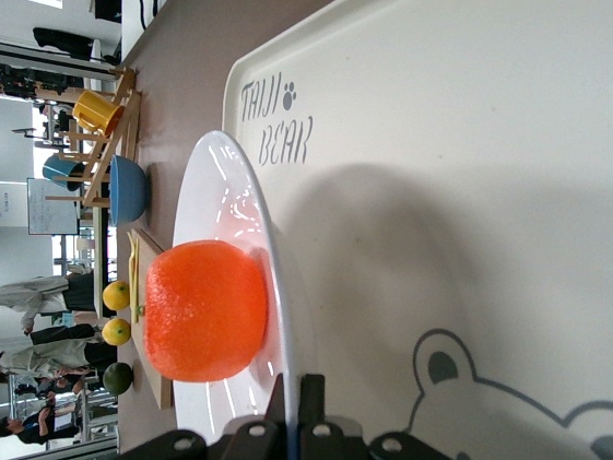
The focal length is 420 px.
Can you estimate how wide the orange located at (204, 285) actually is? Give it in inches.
That'd be about 2.3in.
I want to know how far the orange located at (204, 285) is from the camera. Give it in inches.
I'd say 7.9in.
